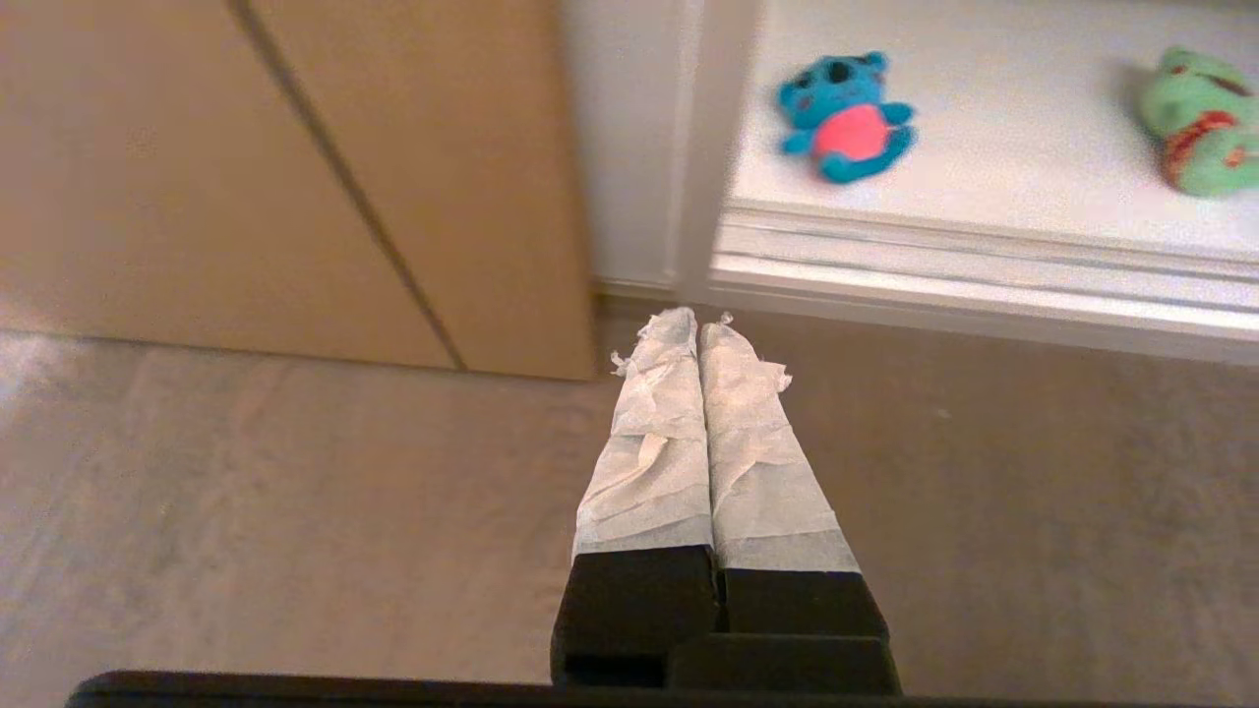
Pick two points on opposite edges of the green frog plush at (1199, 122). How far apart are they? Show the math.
True span: about 16.7 cm
Edge pixels: (1199, 53), (1199, 195)
Apparent span = 195 - 53 = 142 px
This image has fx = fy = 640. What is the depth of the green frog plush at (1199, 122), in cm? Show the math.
Depth = focal length * true span / apparent span = 640 * 16.7 / 142 = 75.3 cm
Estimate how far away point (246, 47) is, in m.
0.352
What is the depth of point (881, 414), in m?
0.757
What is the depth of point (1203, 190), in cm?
76.5
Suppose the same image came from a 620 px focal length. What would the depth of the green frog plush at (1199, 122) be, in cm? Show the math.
Depth = focal length * true span / apparent span = 620 * 16.7 / 142 = 72.9 cm
